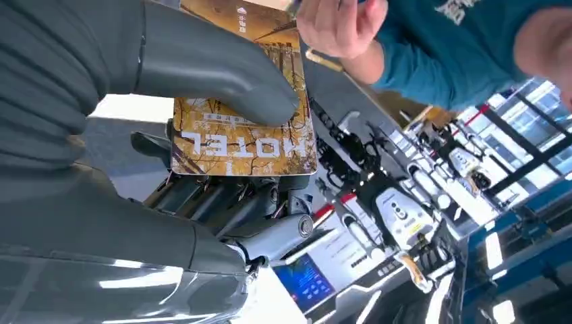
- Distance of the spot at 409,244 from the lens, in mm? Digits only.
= 1865
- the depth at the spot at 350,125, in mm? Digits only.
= 3376
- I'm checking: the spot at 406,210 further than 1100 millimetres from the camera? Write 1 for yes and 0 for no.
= 1
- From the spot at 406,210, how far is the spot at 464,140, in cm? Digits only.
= 243.5
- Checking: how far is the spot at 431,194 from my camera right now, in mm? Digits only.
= 1969
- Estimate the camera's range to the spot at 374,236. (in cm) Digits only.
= 199.6
